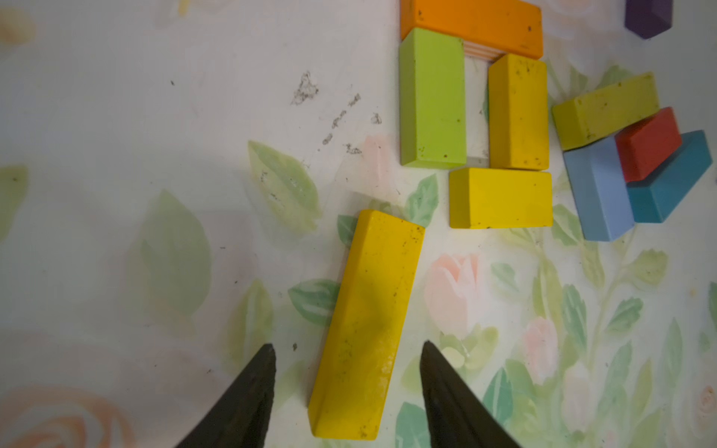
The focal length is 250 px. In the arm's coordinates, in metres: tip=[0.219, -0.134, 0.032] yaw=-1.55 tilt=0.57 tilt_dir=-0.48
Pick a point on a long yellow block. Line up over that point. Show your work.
Long yellow block: pixel (366, 322)
Going straight down, the gripper lands at: (341, 343)
Error right in the picture ~ 0.011 m
Error up in the picture ~ 0.007 m
Picture right, in the arm's axes = (cos(yaw), sin(yaw)) = (cos(-1.55), sin(-1.55)) = (0.021, -1.000)
Picture up, in the arm's axes = (-sin(yaw), cos(yaw)) = (1.000, 0.021)
Move = error right * picture right + error up * picture up = 0.011 * (0.021, -1.000) + 0.007 * (1.000, 0.021) = (0.007, -0.011) m
Goal = tip + move = (0.219, -0.134) + (0.007, -0.011) = (0.226, -0.145) m
Distance to move = sqrt(0.007**2 + (-0.011)**2) = 0.013 m
Lined up to begin with (within 0.02 m)? 0.013 < 0.02, so yes
